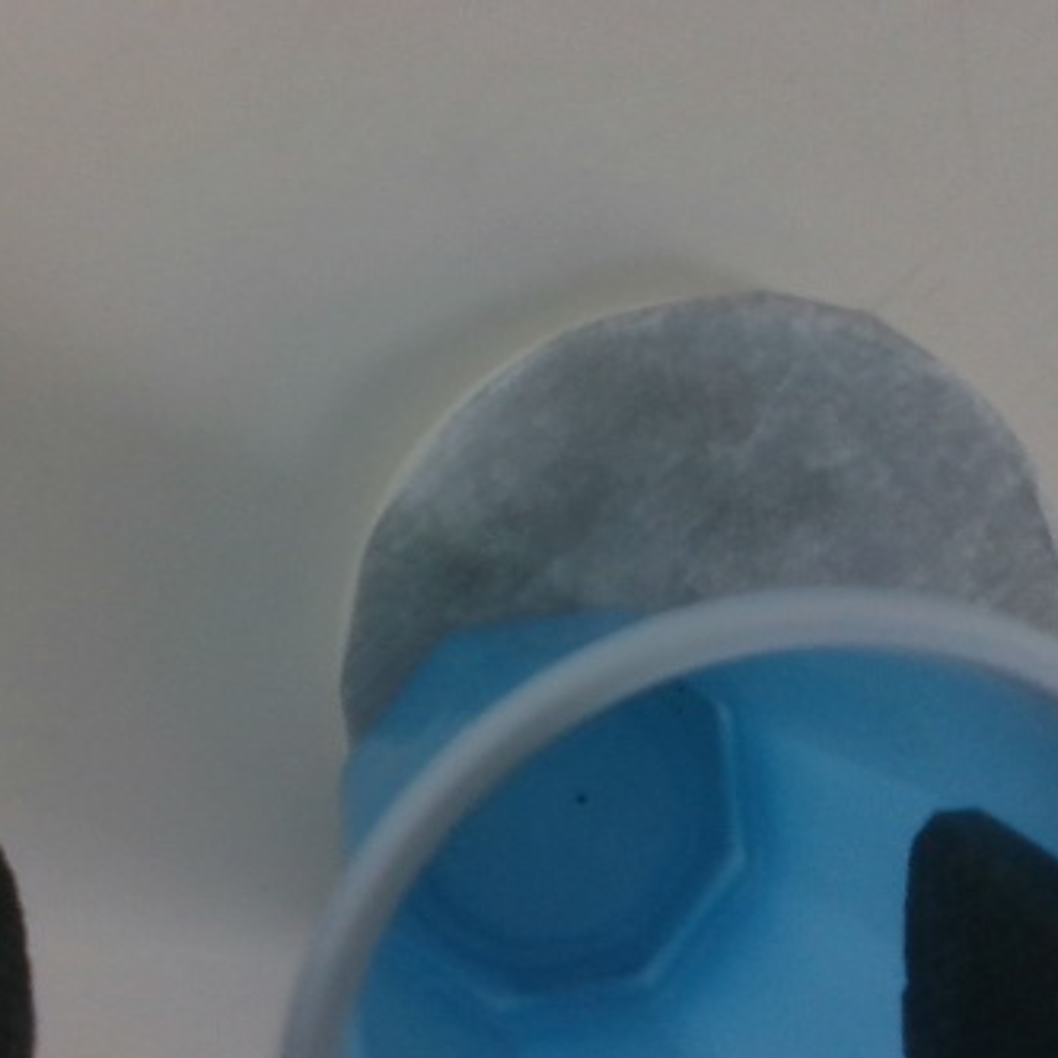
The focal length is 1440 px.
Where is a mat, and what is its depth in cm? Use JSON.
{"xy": [718, 447], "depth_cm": 18.3}
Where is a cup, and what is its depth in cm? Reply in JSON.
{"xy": [689, 925], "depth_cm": 19.0}
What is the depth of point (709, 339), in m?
0.18
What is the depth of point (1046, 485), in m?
0.19
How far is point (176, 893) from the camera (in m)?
0.17
